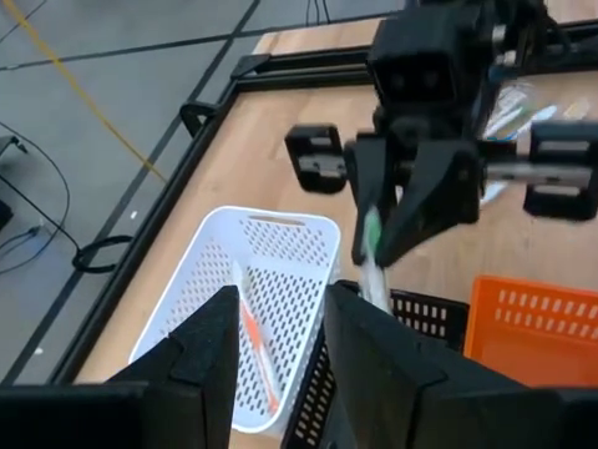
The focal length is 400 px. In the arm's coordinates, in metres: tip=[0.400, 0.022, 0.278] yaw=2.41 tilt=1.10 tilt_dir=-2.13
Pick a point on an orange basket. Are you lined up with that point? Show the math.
Orange basket: pixel (552, 334)
Where the gripper would land if it went straight down: below the picture
Offset right in the picture ≈ 0.166 m
Offset up in the picture ≈ 0.091 m
Picture right, in the arm's axes = (cos(yaw), sin(yaw)) = (cos(2.41), sin(2.41)) = (-0.744, 0.668)
Picture up, in the arm's axes = (-sin(yaw), cos(yaw)) = (-0.668, -0.744)
Move = offset right × picture right + offset up × picture up = 0.166 × (-0.744, 0.668) + 0.091 × (-0.668, -0.744) = (-0.184, 0.043) m
Goal = tip + move = (0.400, 0.022) + (-0.184, 0.043) = (0.216, 0.065) m
Length of the move = √((-0.184)² + 0.043²) = 0.189 m
Lined up (within 0.02 m)? 0.189 ≥ 0.02, so no
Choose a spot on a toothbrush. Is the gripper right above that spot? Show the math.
Toothbrush: pixel (272, 382)
Where the gripper would land if it went straight down: below the picture
Offset right in the picture ≈ -0.070 m
Offset up in the picture ≈ 0.082 m
Picture right, in the arm's axes = (cos(yaw), sin(yaw)) = (cos(2.41), sin(2.41)) = (-0.744, 0.668)
Picture up, in the arm's axes = (-sin(yaw), cos(yaw)) = (-0.668, -0.744)
Move = offset right × picture right + offset up × picture up = -0.070 × (-0.744, 0.668) + 0.082 × (-0.668, -0.744) = (-0.003, -0.108) m
Goal = tip + move = (0.400, 0.022) + (-0.003, -0.108) = (0.397, -0.086) m
Length of the move = √((-0.003)² + (-0.108)²) = 0.108 m
Lined up (within 0.02 m)? 0.108 ≥ 0.02, so no
